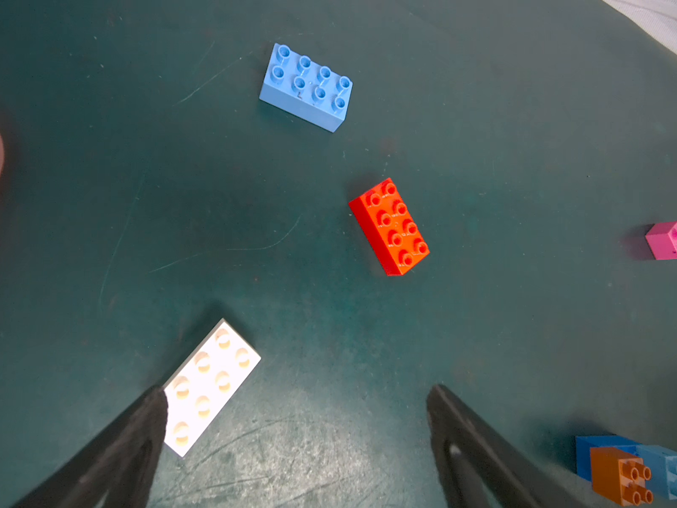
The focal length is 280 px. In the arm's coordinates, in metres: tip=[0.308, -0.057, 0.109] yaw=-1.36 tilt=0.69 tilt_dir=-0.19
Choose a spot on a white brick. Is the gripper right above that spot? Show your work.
White brick: at (210, 386)
Where the gripper would land: (257, 359)
Offset right in the image: about -0.026 m
Offset up in the image: about -0.013 m
Image right, in the arm's axes = (cos(yaw), sin(yaw)) = (cos(-1.36), sin(-1.36)) = (0.209, -0.978)
Image up, in the arm's axes = (-sin(yaw), cos(yaw)) = (0.978, 0.209)
Move = offset right * image right + offset up * image up = -0.026 * (0.209, -0.978) + (-0.013) * (0.978, 0.209) = (-0.018, 0.023) m
Goal = tip + move = (0.308, -0.057) + (-0.018, 0.023) = (0.290, -0.034) m
Distance to move = sqrt((-0.018)^2 + 0.023^2) = 0.029 m
Lined up (within 0.02 m)? 0.029 >= 0.02, so no
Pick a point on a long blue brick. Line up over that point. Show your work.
Long blue brick: at (305, 87)
Where the gripper would land: (257, 359)
Offset right in the image: about 0.030 m
Offset up in the image: about 0.169 m
Image right, in the arm's axes = (cos(yaw), sin(yaw)) = (cos(-1.36), sin(-1.36)) = (0.209, -0.978)
Image up, in the arm's axes = (-sin(yaw), cos(yaw)) = (0.978, 0.209)
Move = offset right * image right + offset up * image up = 0.030 * (0.209, -0.978) + 0.169 * (0.978, 0.209) = (0.172, 0.006) m
Goal = tip + move = (0.308, -0.057) + (0.172, 0.006) = (0.480, -0.051) m
Distance to move = sqrt(0.172^2 + 0.006^2) = 0.172 m
Lined up before moving (within 0.02 m)? 0.172 >= 0.02, so no
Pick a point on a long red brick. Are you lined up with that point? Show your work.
Long red brick: at (389, 226)
Where the gripper would land: (257, 359)
Offset right in the image: about 0.095 m
Offset up in the image: about 0.081 m
Image right, in the arm's axes = (cos(yaw), sin(yaw)) = (cos(-1.36), sin(-1.36)) = (0.209, -0.978)
Image up, in the arm's axes = (-sin(yaw), cos(yaw)) = (0.978, 0.209)
Move = offset right * image right + offset up * image up = 0.095 * (0.209, -0.978) + 0.081 * (0.978, 0.209) = (0.099, -0.076) m
Goal = tip + move = (0.308, -0.057) + (0.099, -0.076) = (0.407, -0.133) m
Distance to move = sqrt(0.099^2 + (-0.076)^2) = 0.125 m
Lined up (within 0.02 m)? 0.125 >= 0.02, so no
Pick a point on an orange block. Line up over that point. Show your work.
Orange block: at (619, 475)
Where the gripper would land: (257, 359)
Offset right in the image: about 0.282 m
Offset up in the image: about -0.097 m
Image right, in the arm's axes = (cos(yaw), sin(yaw)) = (cos(-1.36), sin(-1.36)) = (0.209, -0.978)
Image up, in the arm's axes = (-sin(yaw), cos(yaw)) = (0.978, 0.209)
Move = offset right * image right + offset up * image up = 0.282 * (0.209, -0.978) + (-0.097) * (0.978, 0.209) = (-0.036, -0.296) m
Goal = tip + move = (0.308, -0.057) + (-0.036, -0.296) = (0.272, -0.353) m
Distance to move = sqrt((-0.036)^2 + (-0.296)^2) = 0.298 m
Lined up before moving (within 0.02 m)? 0.298 >= 0.02, so no
